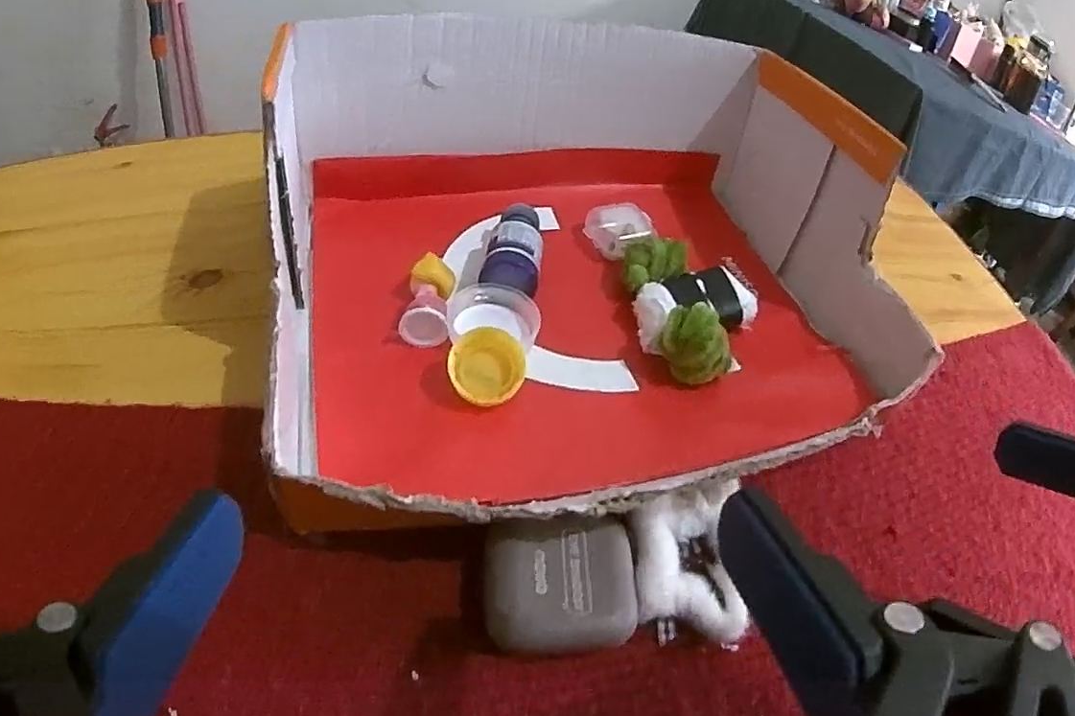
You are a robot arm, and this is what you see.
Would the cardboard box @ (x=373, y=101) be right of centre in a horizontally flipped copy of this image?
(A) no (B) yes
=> (B) yes
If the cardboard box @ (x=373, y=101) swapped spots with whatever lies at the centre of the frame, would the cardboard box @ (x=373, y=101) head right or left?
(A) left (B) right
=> (B) right
